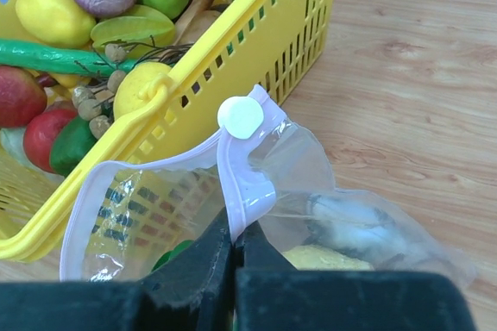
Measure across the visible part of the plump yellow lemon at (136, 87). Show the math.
Actual span ~ 6.5 cm
Opposite edges: (115, 119), (155, 62)
Apparent span = sqrt((155 - 115)**2 + (119 - 62)**2) = 70 px
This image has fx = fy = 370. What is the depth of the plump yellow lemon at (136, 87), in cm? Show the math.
Distance = focal length * actual span / apparent span = 370 * 6.5 / 70 = 34.4 cm
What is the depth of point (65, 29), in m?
0.409
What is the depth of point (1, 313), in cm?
3.2
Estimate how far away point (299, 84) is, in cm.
52.9
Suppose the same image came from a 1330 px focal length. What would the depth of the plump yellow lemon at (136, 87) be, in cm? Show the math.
Distance = focal length * actual span / apparent span = 1330 * 6.5 / 70 = 123.5 cm
